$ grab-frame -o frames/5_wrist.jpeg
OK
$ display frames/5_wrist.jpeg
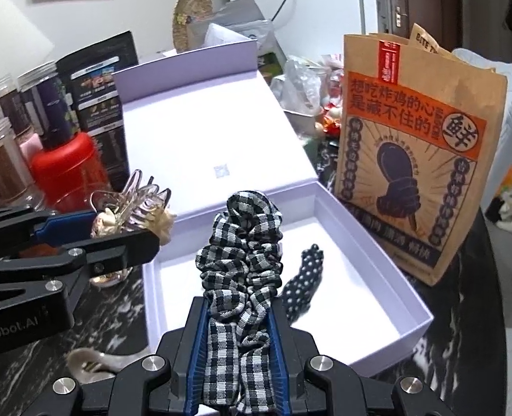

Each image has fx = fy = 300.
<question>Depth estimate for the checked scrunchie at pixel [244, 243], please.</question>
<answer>It's about 4.6 in away.</answer>
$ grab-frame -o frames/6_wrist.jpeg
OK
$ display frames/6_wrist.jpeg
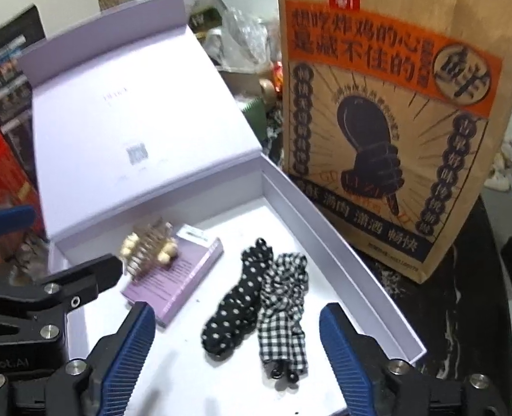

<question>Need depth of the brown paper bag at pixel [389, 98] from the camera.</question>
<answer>6.4 in, roughly.</answer>
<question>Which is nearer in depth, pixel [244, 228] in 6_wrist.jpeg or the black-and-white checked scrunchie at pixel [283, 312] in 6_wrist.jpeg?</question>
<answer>That would be the black-and-white checked scrunchie at pixel [283, 312] in 6_wrist.jpeg.</answer>
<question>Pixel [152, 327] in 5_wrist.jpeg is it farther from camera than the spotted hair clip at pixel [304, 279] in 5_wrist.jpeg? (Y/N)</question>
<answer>N</answer>
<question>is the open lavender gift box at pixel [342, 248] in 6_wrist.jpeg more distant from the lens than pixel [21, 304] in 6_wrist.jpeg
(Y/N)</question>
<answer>Y</answer>
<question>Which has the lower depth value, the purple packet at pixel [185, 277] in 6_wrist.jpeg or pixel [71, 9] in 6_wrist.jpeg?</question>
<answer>The purple packet at pixel [185, 277] in 6_wrist.jpeg is nearer.</answer>
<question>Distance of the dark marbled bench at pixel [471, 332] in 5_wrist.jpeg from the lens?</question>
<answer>Depth: 9.1 in.</answer>
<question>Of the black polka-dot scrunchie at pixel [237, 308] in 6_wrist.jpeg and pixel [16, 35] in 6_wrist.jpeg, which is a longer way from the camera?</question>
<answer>That would be pixel [16, 35] in 6_wrist.jpeg.</answer>
